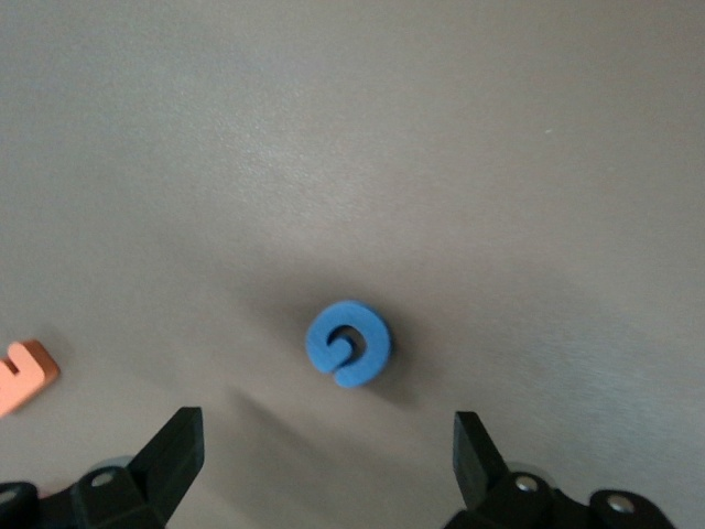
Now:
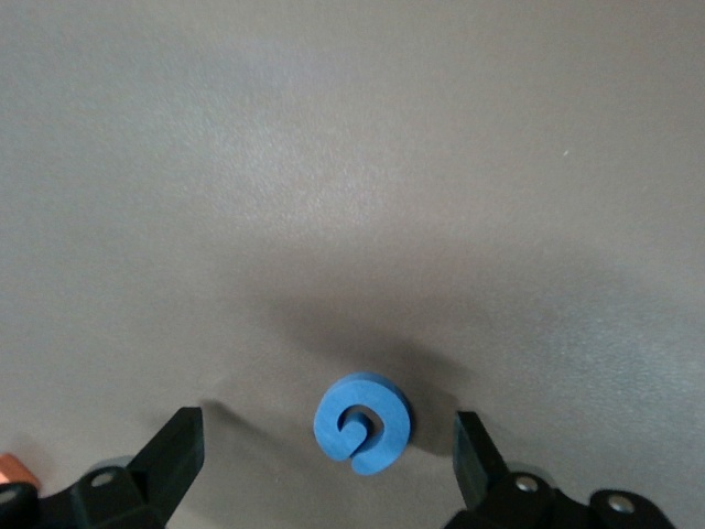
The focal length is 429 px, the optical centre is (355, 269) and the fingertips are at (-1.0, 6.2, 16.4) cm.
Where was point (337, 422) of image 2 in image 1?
[327, 339]
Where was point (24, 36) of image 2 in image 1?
out of view
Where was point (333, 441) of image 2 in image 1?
[321, 354]
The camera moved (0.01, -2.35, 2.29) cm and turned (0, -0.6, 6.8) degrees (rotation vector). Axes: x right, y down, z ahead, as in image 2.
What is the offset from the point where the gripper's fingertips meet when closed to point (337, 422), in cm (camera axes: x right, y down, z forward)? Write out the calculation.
In image 1: (327, 339)
Lens distortion: small
With the camera's turn undone = (327, 339) rotated by (0, 0.6, -6.8) degrees = (340, 342)
Shift in y = 342 - 422 = -80 px
Pixels from centre = 342 - 269 = 73 px
Depth = (focal length * move down - pixels from centre * move ahead) / shift = (429 * (-2.35) - 73 * 2.29) / (-80) = (-1008.15 - 167.17) / (-80) = -1175.32 / (-80) = 14.7 cm
Right of the camera = (x - centre x) * depth / focal length = (337 - 355) * 14.7 / 429 = -0.6 cm
Down from the camera = (y - centre y) * depth / focal length = (422 - 269) * 14.7 / 429 = 5.2 cm
Offset = (right, down, depth) - fingertips = (-0.6, 5.2, 14.7) - (-1.0, 6.2, 16.4) = (0.4, -1.0, -1.7) cm
Would closing now pinch that exact spot? maybe
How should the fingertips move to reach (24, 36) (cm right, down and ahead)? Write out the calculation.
In image 1: out of view, so can't triangulate
Depth by eye ~ 14.7 cm
Right of the camera = (x - centre x) * depth / focal length = (24 - 355) * 14.7 / 429 = -11.3 cm
Down from the camera = (y - centre y) * depth / focal length = (36 - 269) * 14.7 / 429 = -8.0 cm
Offset = (right, down, depth) - fingertips = (-11.3, -8.0, 14.7) - (-1.0, 6.2, 16.4) = (-10.3, -14.2, -1.7) cm
Would closing now pinch that exact spot? no
